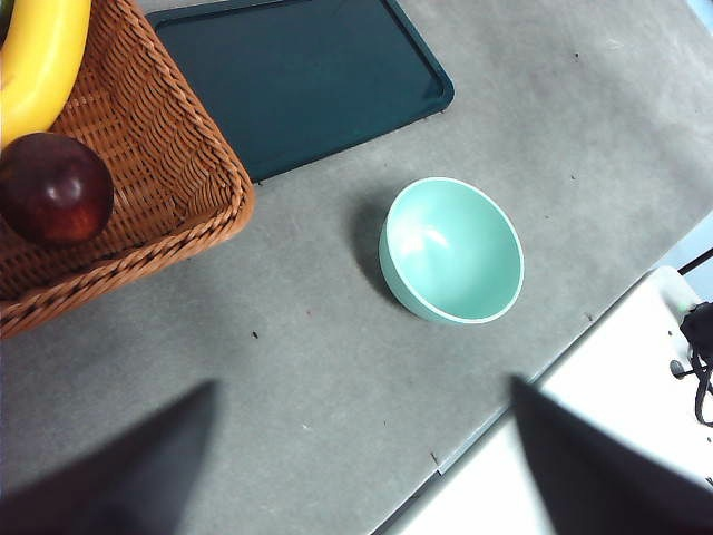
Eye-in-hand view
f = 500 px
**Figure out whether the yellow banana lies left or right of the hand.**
Left

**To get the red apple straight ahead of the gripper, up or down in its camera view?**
Up

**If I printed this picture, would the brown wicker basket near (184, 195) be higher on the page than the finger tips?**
Yes

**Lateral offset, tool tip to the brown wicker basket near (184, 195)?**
Left by 126 mm

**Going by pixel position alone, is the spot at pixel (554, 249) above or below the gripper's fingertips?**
Above

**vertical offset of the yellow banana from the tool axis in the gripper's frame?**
Up by 88 mm

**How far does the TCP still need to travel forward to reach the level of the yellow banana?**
226 mm

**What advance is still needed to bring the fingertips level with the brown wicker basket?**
243 mm

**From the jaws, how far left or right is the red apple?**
Left by 166 mm

